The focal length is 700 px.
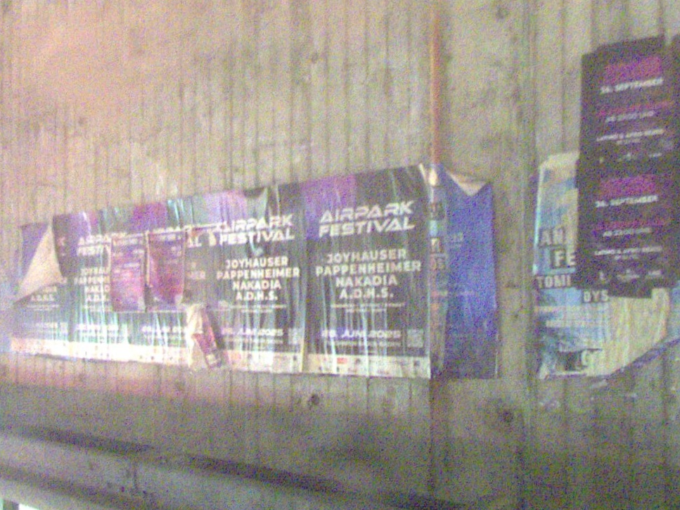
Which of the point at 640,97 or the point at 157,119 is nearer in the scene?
the point at 640,97

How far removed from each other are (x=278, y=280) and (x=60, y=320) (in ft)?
5.74

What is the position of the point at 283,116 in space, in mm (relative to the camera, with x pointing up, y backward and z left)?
(619, -3267, 267)

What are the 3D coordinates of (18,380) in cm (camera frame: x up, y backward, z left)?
(-78, -421, 205)

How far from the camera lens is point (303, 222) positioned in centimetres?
313

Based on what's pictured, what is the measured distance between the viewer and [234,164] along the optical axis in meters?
3.40

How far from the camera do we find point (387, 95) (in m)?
2.97

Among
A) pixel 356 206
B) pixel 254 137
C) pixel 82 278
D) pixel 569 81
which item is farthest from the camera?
pixel 82 278

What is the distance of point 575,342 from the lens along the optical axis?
2541 millimetres

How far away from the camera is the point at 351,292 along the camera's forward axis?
121 inches

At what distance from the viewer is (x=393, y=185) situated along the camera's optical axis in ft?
9.53

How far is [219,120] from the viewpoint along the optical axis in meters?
3.45

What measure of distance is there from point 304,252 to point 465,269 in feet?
2.36

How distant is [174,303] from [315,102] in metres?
1.22

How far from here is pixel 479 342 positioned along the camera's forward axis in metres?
2.74

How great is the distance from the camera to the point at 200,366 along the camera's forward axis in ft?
11.1

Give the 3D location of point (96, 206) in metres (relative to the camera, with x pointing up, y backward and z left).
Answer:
(0.28, -3.90, 1.40)

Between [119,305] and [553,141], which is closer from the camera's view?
[553,141]

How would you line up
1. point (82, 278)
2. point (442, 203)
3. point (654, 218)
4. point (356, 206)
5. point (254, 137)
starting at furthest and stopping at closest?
point (82, 278) > point (254, 137) > point (356, 206) > point (442, 203) > point (654, 218)

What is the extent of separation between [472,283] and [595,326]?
0.48 metres

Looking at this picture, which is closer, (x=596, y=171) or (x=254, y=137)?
(x=596, y=171)

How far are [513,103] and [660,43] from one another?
49 cm

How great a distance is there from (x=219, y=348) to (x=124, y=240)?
0.91 metres
